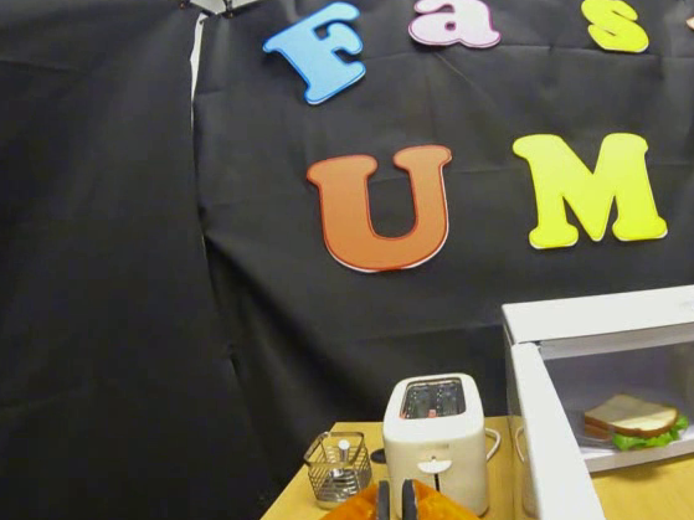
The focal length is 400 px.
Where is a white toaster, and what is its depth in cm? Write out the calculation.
Pixel: (436, 439)
Edges: (383, 449), (486, 443)
Size in pixels = √((486 - 383)² + (449 - 443)²) = 103 px
Actual size ≈ 11.6 cm
Distance from the camera = focal length × actual size / size in pixels = 400 × 11.6 / 103 = 45.0 cm
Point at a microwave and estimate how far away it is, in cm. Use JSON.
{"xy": [667, 340], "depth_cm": 41.0}
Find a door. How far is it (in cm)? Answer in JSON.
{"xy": [558, 458], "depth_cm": 20.1}
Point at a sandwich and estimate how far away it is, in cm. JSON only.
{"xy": [632, 420], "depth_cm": 47.0}
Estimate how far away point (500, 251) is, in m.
0.809
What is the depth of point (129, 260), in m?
0.616
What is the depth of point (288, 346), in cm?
85.4
